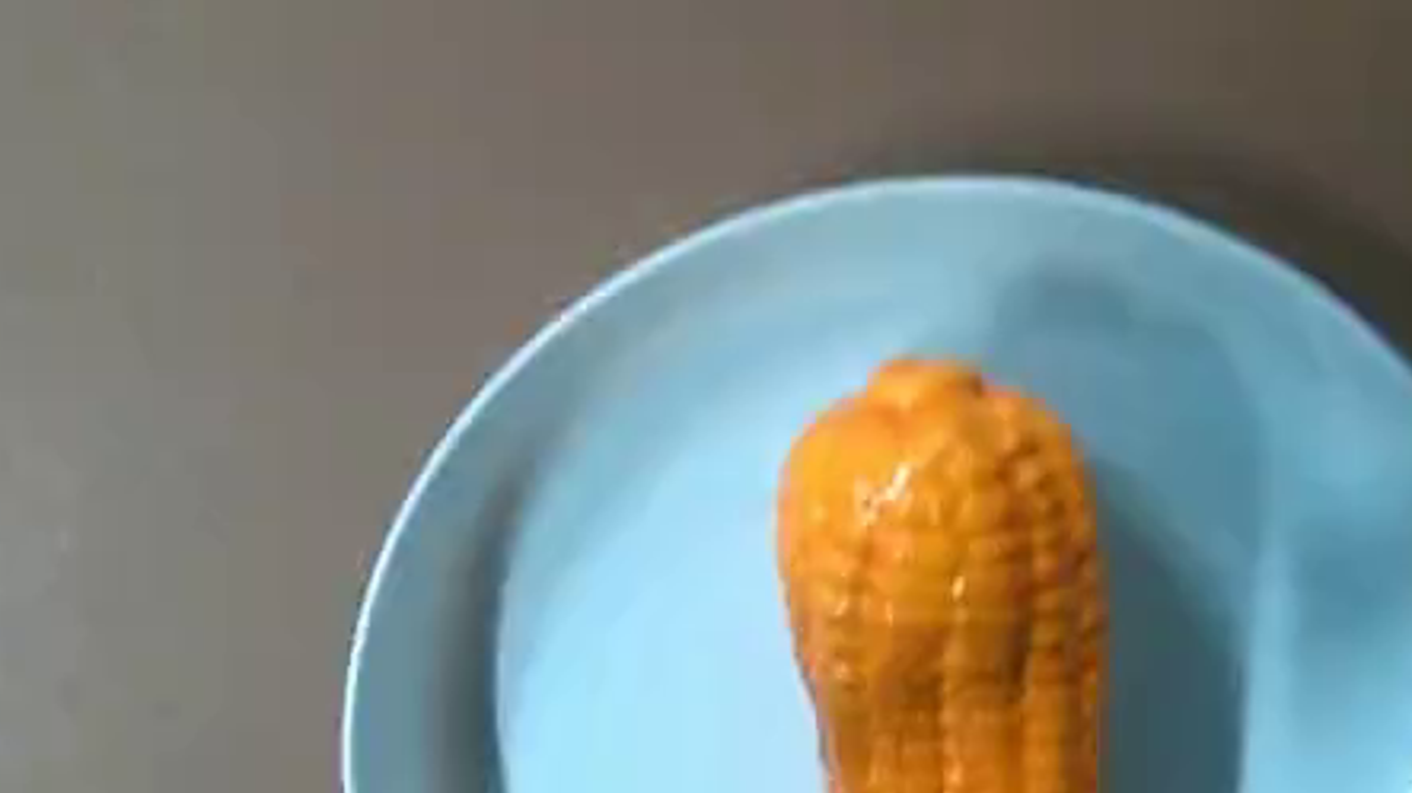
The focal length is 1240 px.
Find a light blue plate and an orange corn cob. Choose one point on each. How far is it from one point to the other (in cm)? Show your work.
Light blue plate: pixel (619, 689), depth ≈ 20.3 cm
Orange corn cob: pixel (941, 689), depth ≈ 15.8 cm
Difference in the image plane ≈ 5.0 cm
Depth difference = 20.3 - 15.8 = 4.5 cm
Straight-line distance = √(difference in the image plane² + depth difference²) = √(5.0² + 4.5²) = 6.7 cm
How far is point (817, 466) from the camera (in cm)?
15.8
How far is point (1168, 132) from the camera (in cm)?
18.7
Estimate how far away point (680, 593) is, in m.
0.20
